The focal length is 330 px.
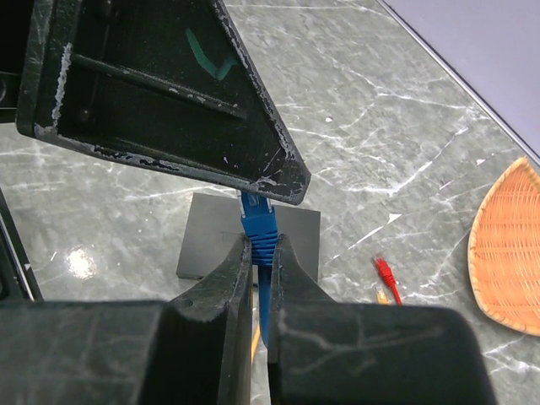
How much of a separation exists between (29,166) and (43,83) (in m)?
0.41

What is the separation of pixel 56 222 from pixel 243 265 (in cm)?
37.8

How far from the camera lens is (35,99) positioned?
0.273 ft

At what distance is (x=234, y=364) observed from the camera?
0.06 meters

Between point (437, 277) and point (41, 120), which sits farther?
point (437, 277)

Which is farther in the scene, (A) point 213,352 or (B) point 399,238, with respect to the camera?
(B) point 399,238

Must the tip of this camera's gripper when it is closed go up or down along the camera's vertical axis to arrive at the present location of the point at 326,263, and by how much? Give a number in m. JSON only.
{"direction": "down", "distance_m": 0.060}

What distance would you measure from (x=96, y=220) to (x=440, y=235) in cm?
44.9

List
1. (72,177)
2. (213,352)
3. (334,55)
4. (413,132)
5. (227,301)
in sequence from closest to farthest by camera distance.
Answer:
(213,352) < (227,301) < (72,177) < (413,132) < (334,55)

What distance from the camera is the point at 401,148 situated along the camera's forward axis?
1.679 ft

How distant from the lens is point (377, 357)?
1.20 inches

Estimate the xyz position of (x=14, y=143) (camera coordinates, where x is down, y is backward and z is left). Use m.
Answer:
(-0.073, -0.419, 0.334)

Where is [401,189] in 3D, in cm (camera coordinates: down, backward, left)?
(-1.7, -48.0, -18.1)

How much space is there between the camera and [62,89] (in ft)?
0.28

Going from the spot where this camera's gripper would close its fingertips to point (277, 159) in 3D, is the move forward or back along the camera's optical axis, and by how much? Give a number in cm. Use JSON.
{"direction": "back", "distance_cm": 3.5}

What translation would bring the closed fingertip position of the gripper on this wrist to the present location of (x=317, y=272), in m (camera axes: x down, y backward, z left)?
(0.064, -0.237, -0.053)

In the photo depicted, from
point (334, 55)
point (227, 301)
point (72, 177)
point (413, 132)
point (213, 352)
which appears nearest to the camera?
point (213, 352)

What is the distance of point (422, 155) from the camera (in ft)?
1.68

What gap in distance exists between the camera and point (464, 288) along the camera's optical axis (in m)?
0.43

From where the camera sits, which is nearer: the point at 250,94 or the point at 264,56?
the point at 250,94

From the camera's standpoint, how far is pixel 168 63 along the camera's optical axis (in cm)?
9.9

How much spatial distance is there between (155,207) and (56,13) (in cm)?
35.2

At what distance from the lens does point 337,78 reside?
554mm

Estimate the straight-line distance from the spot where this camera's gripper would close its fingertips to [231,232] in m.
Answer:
0.24

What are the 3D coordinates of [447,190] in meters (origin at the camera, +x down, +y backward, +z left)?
(-0.016, -0.492, -0.255)

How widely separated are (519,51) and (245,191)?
60.3cm
